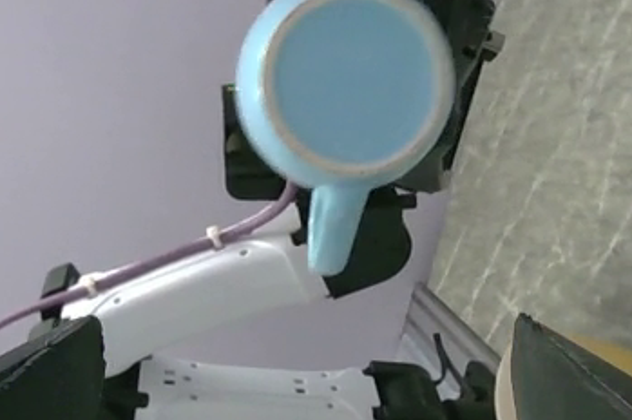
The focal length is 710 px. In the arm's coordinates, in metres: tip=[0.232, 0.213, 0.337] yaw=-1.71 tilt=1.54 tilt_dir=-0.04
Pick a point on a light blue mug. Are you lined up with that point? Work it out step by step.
Light blue mug: pixel (344, 75)
Going straight down, the gripper lands: right of the picture
Gap right in the picture ≈ -0.012 m
Gap up in the picture ≈ 0.093 m
Picture right, in the arm's axes = (cos(yaw), sin(yaw)) = (cos(-1.71), sin(-1.71)) = (-0.139, -0.990)
Picture up, in the arm's axes = (-sin(yaw), cos(yaw)) = (0.990, -0.139)
Move = gap right × picture right + gap up × picture up = -0.012 × (-0.139, -0.990) + 0.093 × (0.990, -0.139) = (0.094, -0.001) m
New position = tip + move = (0.232, 0.213) + (0.094, -0.001) = (0.326, 0.212) m
Length of the move = √(0.094² + (-0.001)²) = 0.094 m
Lined up (within 0.02 m)? 0.094 ≥ 0.02, so no
